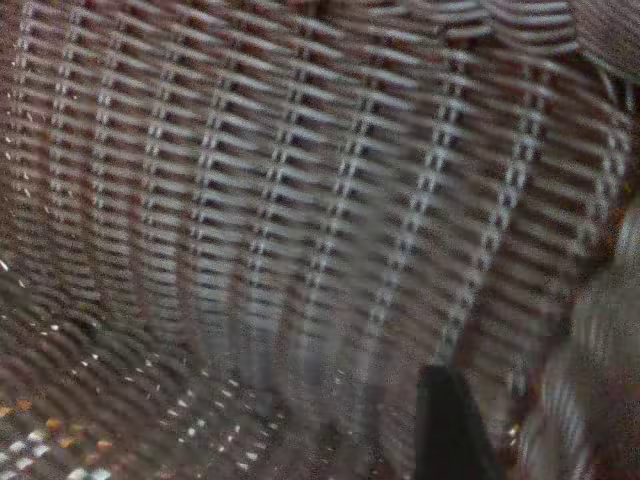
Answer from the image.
(1) Tell me how far into the scene pixel 471,441 sits, measured from the camera. Answer in centimetres. Format: JSON
Solution: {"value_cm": 9.4}
